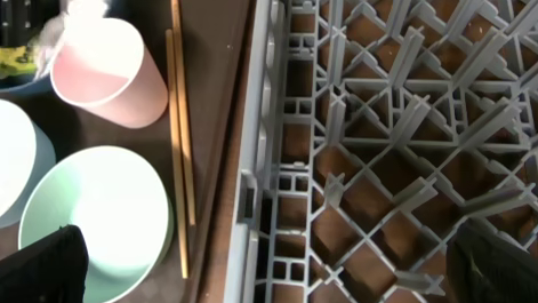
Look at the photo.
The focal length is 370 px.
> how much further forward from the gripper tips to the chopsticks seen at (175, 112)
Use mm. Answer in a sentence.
In the pointing direction, the distance still to close between the jaws and the chopsticks seen at (175, 112) is 246mm.
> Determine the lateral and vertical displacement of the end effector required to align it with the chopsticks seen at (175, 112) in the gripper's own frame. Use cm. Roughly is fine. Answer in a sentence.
The alignment correction needed for the chopsticks seen at (175, 112) in the end effector's frame is 8cm left and 6cm down.
